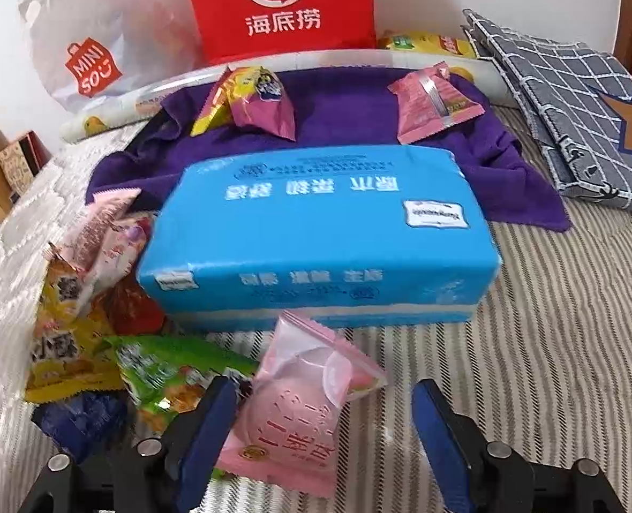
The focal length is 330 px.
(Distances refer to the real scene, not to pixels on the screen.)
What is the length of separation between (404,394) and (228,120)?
0.892ft

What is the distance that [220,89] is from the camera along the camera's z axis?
281 millimetres

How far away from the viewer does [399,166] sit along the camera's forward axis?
0.15m

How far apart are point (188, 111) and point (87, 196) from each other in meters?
0.17

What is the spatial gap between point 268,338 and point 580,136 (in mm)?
309

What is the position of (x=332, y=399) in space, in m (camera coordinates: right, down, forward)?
(0.006, 0.052, 0.114)

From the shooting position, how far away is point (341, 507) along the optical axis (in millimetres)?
110

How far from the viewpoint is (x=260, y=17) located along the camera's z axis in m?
0.34

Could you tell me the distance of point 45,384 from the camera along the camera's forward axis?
4.79 inches

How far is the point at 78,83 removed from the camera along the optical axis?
358 mm

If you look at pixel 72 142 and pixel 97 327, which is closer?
pixel 97 327

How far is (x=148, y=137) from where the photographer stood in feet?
0.96

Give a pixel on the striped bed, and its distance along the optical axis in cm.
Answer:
[584, 341], 14.2 cm

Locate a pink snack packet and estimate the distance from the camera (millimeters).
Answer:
(300, 416), 111 millimeters

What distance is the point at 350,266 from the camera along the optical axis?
0.12 m

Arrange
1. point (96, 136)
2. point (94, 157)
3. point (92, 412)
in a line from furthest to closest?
point (96, 136) → point (94, 157) → point (92, 412)

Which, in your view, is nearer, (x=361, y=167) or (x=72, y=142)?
(x=361, y=167)

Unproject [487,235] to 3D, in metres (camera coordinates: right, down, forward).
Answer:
(0.071, -0.010, 0.124)

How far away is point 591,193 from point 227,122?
1.072ft
